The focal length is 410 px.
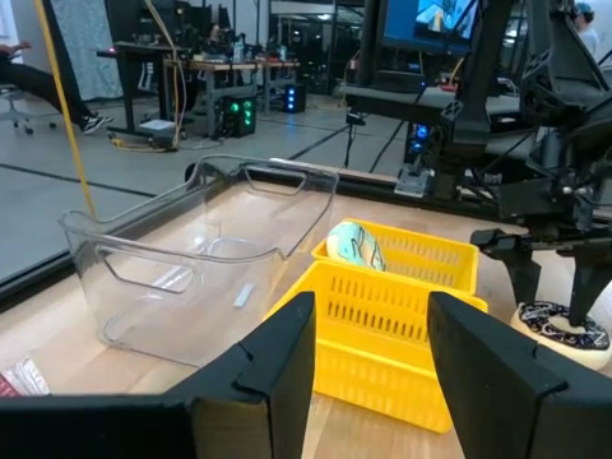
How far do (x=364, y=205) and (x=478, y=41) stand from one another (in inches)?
11.93

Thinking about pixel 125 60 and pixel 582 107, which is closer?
pixel 582 107

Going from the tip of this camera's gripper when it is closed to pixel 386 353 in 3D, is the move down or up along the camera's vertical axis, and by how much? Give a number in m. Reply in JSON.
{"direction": "down", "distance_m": 0.088}

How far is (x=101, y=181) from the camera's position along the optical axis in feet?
9.48

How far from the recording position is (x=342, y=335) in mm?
371

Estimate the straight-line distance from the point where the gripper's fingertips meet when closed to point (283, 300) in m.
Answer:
0.21

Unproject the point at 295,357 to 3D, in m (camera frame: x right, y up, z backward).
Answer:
(-0.002, -0.023, -0.075)

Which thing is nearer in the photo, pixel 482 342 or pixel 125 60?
pixel 482 342

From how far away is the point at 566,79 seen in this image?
1.367 feet

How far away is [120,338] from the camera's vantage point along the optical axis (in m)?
0.34

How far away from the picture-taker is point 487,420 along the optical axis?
2.83 inches

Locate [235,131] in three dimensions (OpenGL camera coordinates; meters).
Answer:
(-0.646, 0.899, -3.868)

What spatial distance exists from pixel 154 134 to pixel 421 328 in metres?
3.72

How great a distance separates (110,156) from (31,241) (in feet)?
5.07

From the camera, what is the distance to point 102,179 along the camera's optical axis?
2.94 meters

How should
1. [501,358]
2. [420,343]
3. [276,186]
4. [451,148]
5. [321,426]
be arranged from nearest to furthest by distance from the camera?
[501,358]
[321,426]
[420,343]
[451,148]
[276,186]

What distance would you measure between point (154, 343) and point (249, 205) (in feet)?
1.23

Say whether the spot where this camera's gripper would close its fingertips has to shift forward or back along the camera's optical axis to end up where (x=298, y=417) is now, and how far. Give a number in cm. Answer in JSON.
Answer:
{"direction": "back", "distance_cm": 2.6}

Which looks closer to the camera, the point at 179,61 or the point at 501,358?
the point at 501,358

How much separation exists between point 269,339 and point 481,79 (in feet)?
2.07

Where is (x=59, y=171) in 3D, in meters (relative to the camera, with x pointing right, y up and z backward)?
(-1.757, 0.414, -3.052)

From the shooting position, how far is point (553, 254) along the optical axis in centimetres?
55.8

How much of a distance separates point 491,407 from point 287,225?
54.7 cm

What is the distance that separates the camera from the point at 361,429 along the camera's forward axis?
278 mm

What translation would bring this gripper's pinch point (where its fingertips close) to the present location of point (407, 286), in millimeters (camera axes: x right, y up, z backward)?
(70, -28, -242)

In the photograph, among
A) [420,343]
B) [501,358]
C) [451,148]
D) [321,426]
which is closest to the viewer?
[501,358]

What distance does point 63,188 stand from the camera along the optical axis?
2867 millimetres
